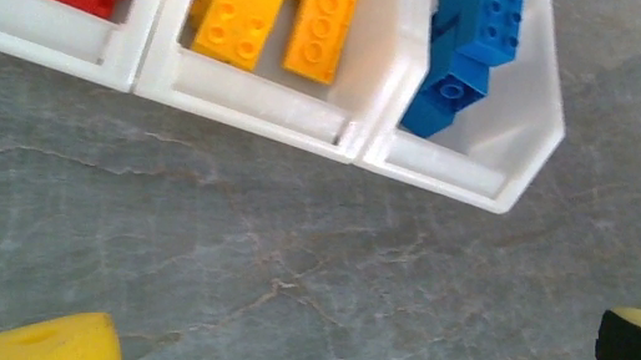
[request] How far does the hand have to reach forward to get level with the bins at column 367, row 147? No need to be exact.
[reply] 18 centimeters
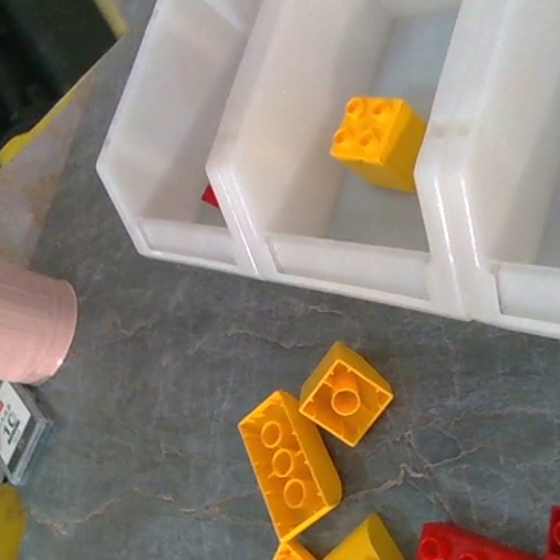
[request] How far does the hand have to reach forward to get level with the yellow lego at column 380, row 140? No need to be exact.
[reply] 21 centimeters
